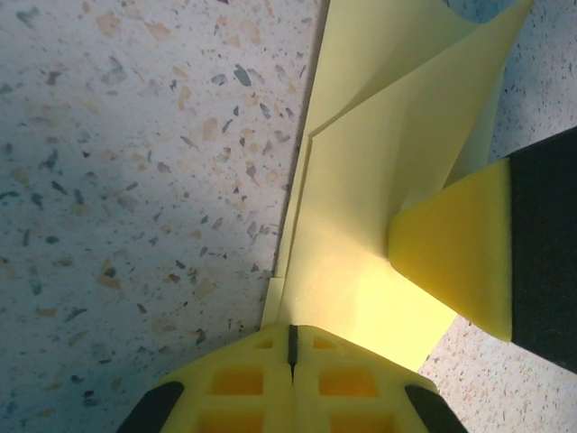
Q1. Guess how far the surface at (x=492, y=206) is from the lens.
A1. About 6.9 centimeters.

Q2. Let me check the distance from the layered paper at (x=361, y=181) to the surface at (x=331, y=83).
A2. About 2.8 centimeters.

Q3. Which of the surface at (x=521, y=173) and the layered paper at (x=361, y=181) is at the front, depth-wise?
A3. The surface at (x=521, y=173).

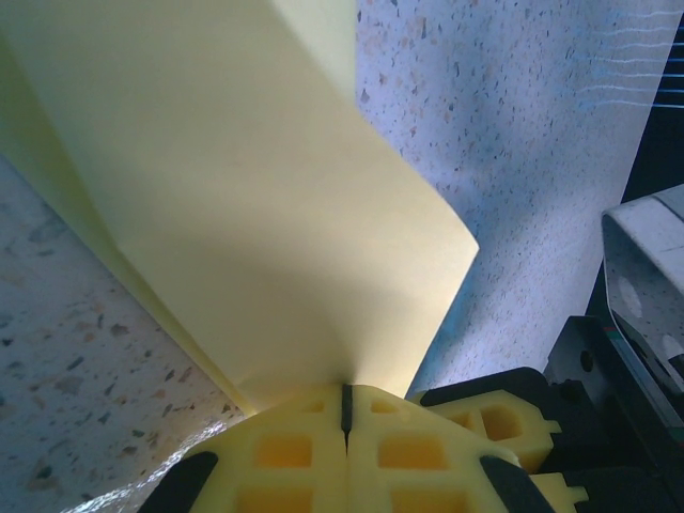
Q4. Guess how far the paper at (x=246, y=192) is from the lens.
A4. About 7.0 centimeters.

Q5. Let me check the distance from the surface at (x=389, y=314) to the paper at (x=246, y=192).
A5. About 4.8 centimeters.

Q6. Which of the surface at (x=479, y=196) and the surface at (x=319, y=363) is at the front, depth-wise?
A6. The surface at (x=319, y=363).

